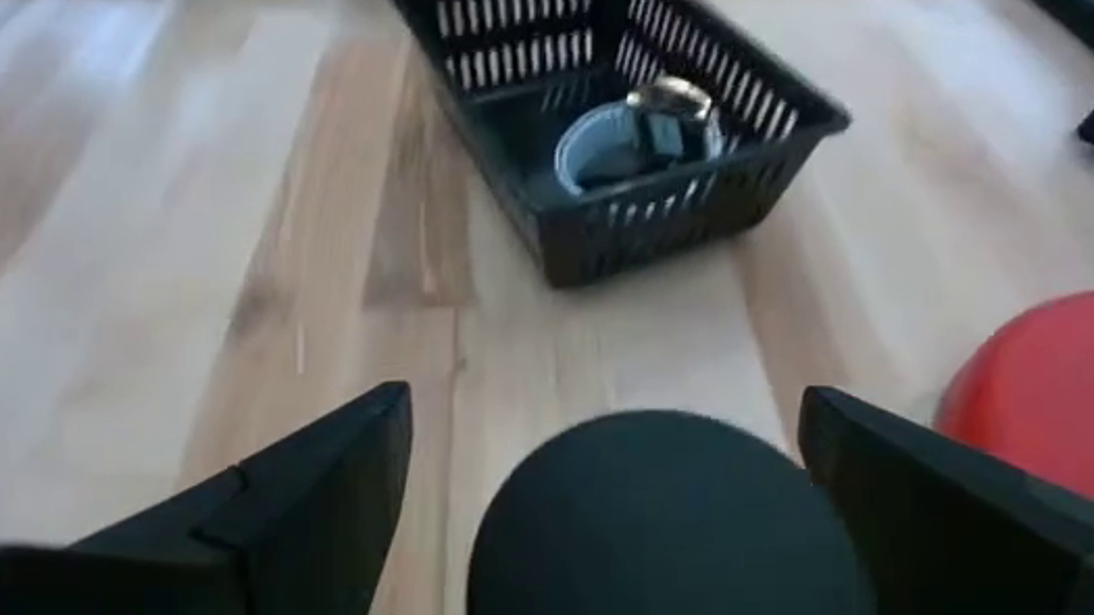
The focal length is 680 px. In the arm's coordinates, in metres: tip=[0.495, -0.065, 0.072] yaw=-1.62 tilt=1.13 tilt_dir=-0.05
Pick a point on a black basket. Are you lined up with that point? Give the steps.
Black basket: at (547, 34)
Going straight down, the gripper lands at: (583, 604)
Gap right in the picture ≈ -0.011 m
Gap up in the picture ≈ 0.242 m
Picture right, in the arm's axes = (cos(yaw), sin(yaw)) = (cos(-1.62), sin(-1.62)) = (-0.049, -0.999)
Picture up, in the arm's axes = (-sin(yaw), cos(yaw)) = (0.999, -0.049)
Move = gap right · picture right + gap up · picture up = -0.011 · (-0.049, -0.999) + 0.242 · (0.999, -0.049) = (0.242, -0.001) m
Target = tip + move = (0.495, -0.065) + (0.242, -0.001) = (0.737, -0.066) m
Distance to move = √(0.242² + (-0.001)²) = 0.242 m
Lined up (within 0.02 m)? 0.242 ≥ 0.02, so no
